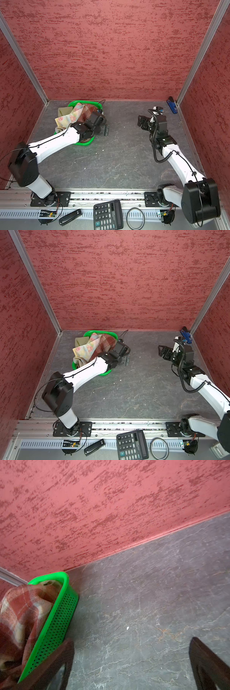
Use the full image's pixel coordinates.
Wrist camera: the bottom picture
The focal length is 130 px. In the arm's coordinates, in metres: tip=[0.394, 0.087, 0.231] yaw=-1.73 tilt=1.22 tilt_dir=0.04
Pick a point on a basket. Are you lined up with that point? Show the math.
Basket: at (59, 619)
Going straight down, the gripper lands at: (183, 671)
Error right in the picture ~ -0.312 m
Error up in the picture ~ 0.129 m
Picture right, in the arm's axes = (cos(yaw), sin(yaw)) = (cos(-1.73), sin(-1.73)) = (-0.159, -0.987)
Picture up, in the arm's axes = (-sin(yaw), cos(yaw)) = (0.987, -0.159)
Move = error right * picture right + error up * picture up = -0.312 * (-0.159, -0.987) + 0.129 * (0.987, -0.159) = (0.177, 0.287) m
New position = tip + move = (0.394, 0.087) + (0.177, 0.287) = (0.571, 0.374) m
Distance to move = sqrt(0.177**2 + 0.287**2) = 0.337 m
Lined up (within 0.02 m)? 0.337 >= 0.02, so no
